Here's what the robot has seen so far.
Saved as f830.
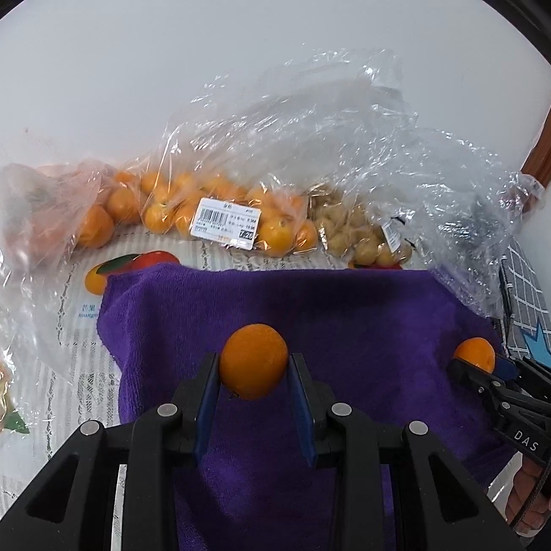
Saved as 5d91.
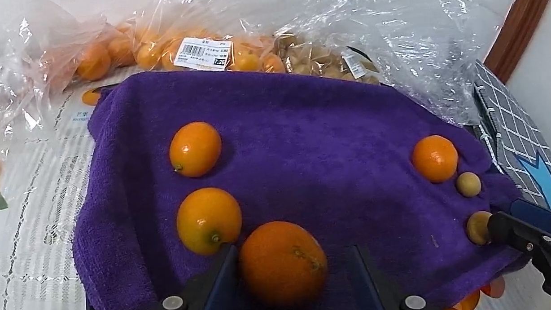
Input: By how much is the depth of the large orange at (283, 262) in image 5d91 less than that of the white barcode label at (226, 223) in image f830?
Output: 11.7 cm
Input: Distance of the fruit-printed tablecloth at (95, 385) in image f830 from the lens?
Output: ~14.2 cm
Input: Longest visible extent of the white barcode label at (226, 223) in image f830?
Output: ~5.8 cm
